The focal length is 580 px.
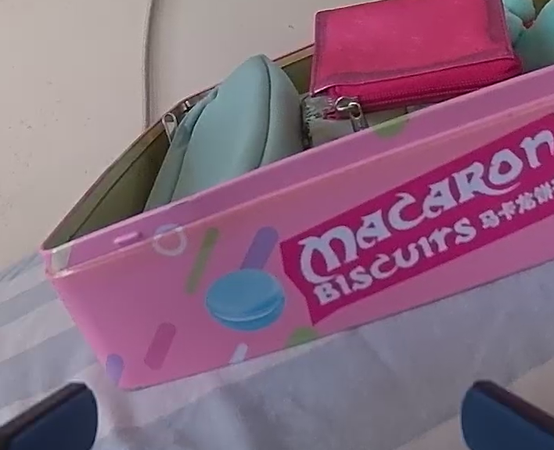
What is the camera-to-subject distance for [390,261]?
197 millimetres

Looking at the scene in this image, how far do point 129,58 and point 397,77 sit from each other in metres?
0.340

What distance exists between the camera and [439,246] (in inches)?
7.61

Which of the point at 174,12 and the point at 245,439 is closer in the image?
the point at 245,439

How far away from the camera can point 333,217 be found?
19.1 cm

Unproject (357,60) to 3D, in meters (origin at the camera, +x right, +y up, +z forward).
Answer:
(0.037, 0.077, 0.263)

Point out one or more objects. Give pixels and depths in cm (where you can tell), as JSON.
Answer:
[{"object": "red wallet", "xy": [410, 48], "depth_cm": 25.6}, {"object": "teal pouch", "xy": [226, 122]}, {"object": "pink tin", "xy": [429, 216], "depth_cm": 18.9}]

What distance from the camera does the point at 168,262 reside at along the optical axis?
0.664 feet

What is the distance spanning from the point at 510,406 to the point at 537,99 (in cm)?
10.8

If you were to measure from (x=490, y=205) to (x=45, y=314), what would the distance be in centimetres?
28.9

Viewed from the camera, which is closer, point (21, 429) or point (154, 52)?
point (21, 429)

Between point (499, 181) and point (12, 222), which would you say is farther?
point (12, 222)

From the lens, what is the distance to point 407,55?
254mm

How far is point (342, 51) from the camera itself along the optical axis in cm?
26.9

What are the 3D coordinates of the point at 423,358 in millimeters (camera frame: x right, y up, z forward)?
(48, -43, 182)

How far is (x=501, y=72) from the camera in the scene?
0.229 meters

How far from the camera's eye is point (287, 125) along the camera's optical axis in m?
0.281

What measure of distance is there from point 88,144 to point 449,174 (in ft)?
1.394
